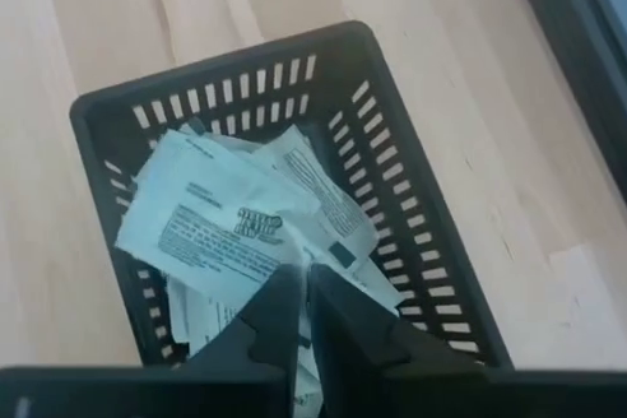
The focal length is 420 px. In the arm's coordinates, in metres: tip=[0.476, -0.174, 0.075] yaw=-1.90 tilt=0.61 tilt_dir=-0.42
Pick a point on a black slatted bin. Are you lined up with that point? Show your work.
Black slatted bin: at (309, 79)
Going straight down, the gripper lands at: (270, 310)
Error right in the image ≈ 0.014 m
Error up in the image ≈ 0.092 m
Image right, in the arm's axes = (cos(yaw), sin(yaw)) = (cos(-1.90), sin(-1.90)) = (-0.323, -0.946)
Image up, in the arm's axes = (-sin(yaw), cos(yaw)) = (0.946, -0.323)
Move = error right · image right + error up · image up = 0.014 · (-0.323, -0.946) + 0.092 · (0.946, -0.323) = (0.083, -0.043) m
Target = tip + move = (0.476, -0.174) + (0.083, -0.043) = (0.559, -0.217) m
Length of the move = √(0.083² + (-0.043)²) = 0.093 m
Lined up (within 0.02 m)? 0.093 ≥ 0.02, so no
